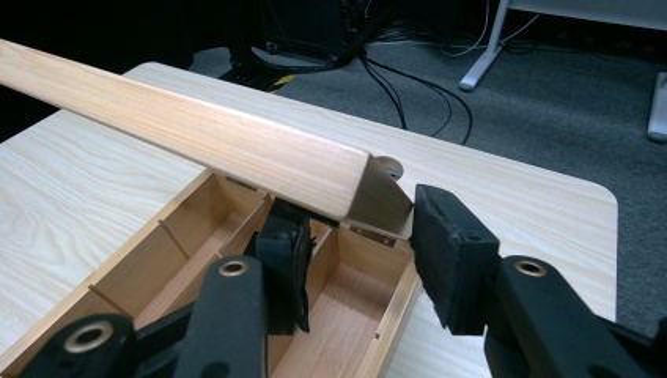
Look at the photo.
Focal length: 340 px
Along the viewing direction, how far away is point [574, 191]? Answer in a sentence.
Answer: The camera is separated from point [574, 191] by 38.4 centimetres.
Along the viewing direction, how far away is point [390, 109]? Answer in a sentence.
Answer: The camera is separated from point [390, 109] by 151.9 centimetres.
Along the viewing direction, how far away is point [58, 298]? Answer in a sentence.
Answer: The camera is separated from point [58, 298] by 34.0 centimetres.
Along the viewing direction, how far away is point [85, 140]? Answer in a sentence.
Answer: The camera is separated from point [85, 140] by 51.1 centimetres.
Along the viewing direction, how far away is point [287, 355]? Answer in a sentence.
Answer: The camera is separated from point [287, 355] by 28.6 centimetres.
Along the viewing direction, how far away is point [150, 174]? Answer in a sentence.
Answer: The camera is separated from point [150, 174] by 45.3 centimetres.
